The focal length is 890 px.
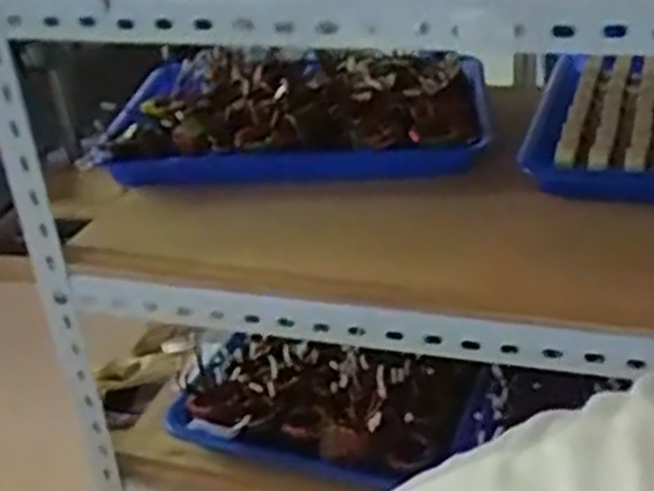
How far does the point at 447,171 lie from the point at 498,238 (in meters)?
0.10

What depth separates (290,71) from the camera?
0.79 m

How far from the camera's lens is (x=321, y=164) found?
0.72 meters

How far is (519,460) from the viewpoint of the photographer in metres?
0.23

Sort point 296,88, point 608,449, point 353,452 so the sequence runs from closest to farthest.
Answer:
point 608,449 → point 353,452 → point 296,88

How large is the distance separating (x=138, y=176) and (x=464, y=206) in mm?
273

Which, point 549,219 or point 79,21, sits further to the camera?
point 549,219

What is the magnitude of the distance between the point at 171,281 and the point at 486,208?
0.766 ft

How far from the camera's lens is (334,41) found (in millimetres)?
512

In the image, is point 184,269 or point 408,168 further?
point 408,168

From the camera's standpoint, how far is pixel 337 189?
0.70 meters

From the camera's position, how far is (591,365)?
0.54m

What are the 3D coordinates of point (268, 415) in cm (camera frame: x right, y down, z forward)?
(-4.9, 14.1, 73.8)

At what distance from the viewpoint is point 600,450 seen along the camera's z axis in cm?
21.1

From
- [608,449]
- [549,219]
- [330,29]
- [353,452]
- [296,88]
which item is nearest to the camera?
[608,449]

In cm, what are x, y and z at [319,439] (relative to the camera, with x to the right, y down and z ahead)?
(-0.6, 15.4, 70.7)

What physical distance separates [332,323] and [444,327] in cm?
7.4

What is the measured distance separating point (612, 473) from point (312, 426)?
0.53 meters

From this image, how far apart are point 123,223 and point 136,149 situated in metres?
0.08

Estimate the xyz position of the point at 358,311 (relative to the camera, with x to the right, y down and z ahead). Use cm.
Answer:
(2.1, 4.3, 58.0)

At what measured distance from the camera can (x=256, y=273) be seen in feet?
2.04

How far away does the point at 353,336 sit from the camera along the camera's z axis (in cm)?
58.7

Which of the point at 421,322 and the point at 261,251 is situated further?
the point at 261,251
